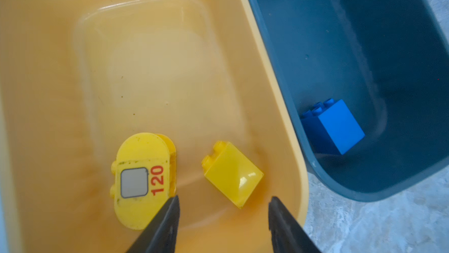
Looking down the gripper's axis, the fingertips are behind the sloped yellow brick by 37 mm.
